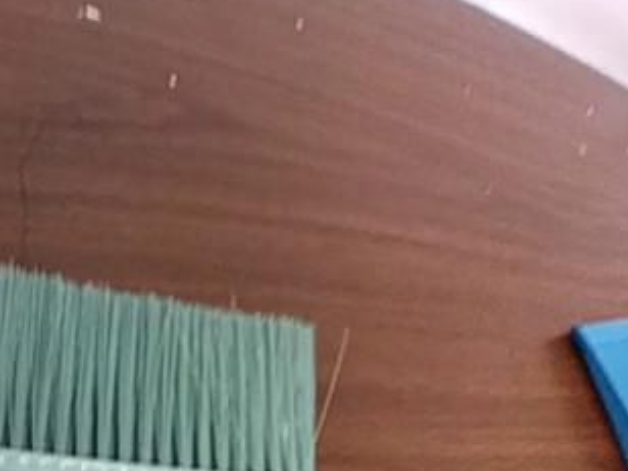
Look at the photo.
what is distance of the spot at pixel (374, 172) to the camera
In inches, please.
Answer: 14.4
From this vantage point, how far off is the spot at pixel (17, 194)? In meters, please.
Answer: 0.239
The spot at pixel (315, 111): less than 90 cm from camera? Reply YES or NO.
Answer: YES
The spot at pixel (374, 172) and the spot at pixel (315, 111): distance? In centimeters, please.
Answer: 4.5
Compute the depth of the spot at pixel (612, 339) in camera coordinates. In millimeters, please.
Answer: 406
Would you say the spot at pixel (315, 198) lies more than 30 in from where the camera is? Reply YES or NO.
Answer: NO
